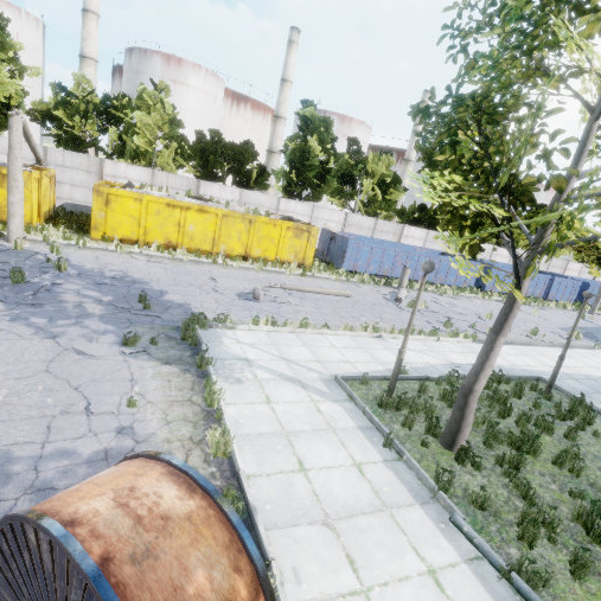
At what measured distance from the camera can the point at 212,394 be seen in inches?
283

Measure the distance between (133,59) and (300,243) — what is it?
43571 mm

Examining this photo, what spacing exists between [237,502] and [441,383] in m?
7.04

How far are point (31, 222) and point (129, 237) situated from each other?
3997 millimetres

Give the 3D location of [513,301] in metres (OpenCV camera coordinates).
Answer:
(3.86, 0.02, 6.67)

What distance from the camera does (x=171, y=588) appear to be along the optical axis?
7.08 feet

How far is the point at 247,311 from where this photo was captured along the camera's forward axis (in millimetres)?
13339

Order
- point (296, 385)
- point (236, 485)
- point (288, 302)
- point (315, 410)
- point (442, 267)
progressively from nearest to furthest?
point (236, 485)
point (315, 410)
point (296, 385)
point (288, 302)
point (442, 267)

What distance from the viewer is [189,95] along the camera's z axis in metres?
50.6

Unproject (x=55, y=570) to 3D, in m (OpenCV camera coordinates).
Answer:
(-1.44, 1.60, 2.29)

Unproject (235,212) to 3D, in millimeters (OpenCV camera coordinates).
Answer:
(-3466, -4716, 20727)

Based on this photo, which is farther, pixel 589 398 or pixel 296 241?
pixel 296 241

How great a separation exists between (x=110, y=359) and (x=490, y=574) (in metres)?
7.81

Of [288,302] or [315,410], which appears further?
[288,302]

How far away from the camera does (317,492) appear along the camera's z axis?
18.7ft

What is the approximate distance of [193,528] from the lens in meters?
2.47

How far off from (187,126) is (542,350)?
50.5 meters

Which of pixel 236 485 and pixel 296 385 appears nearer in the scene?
pixel 236 485

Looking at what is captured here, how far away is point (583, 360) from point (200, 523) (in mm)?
18987

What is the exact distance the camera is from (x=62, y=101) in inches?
955

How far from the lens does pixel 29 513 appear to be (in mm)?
2397

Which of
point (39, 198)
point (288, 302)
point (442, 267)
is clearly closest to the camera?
point (288, 302)

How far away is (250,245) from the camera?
2159 cm
